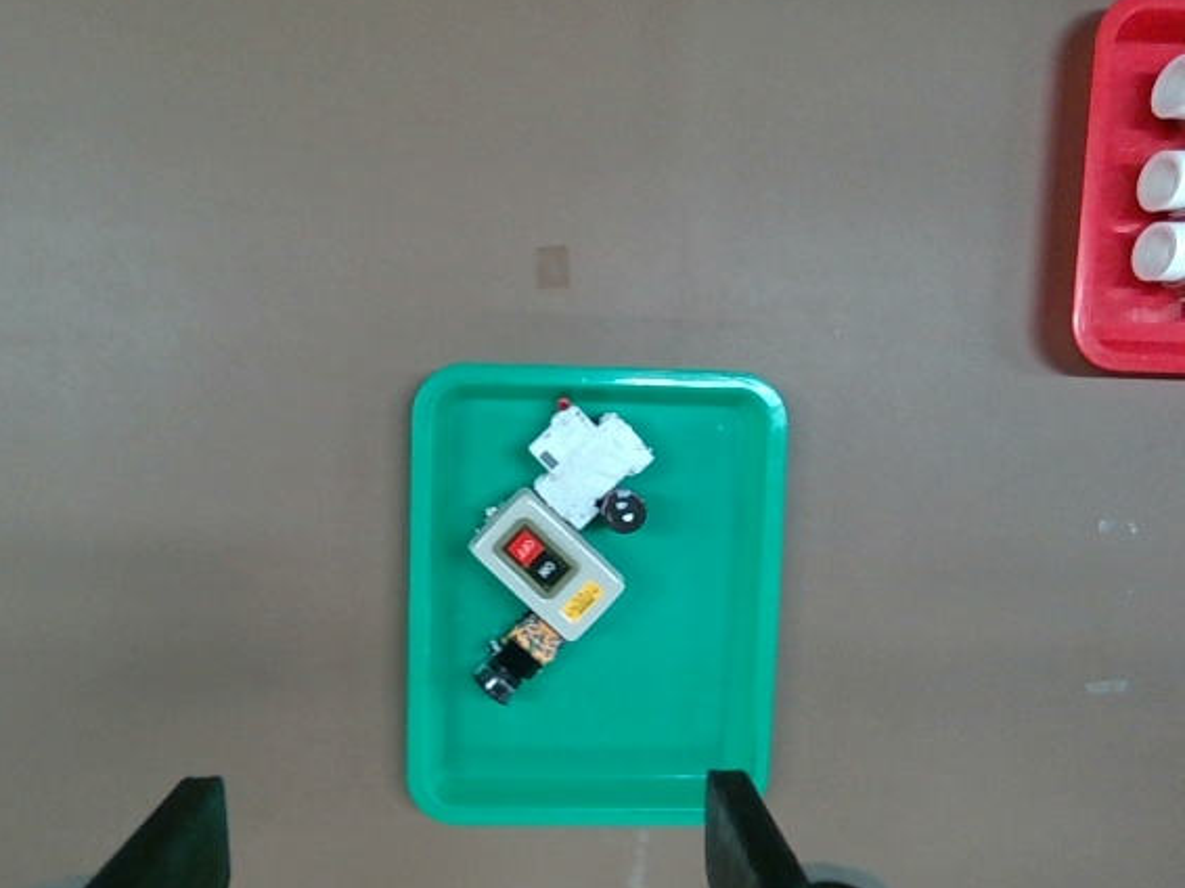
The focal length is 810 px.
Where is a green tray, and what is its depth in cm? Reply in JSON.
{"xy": [662, 698], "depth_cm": 61.1}
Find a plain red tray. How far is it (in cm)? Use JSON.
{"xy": [1127, 317], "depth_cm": 60.1}
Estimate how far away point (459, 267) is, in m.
0.576
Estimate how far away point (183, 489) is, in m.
0.582
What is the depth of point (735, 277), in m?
0.586
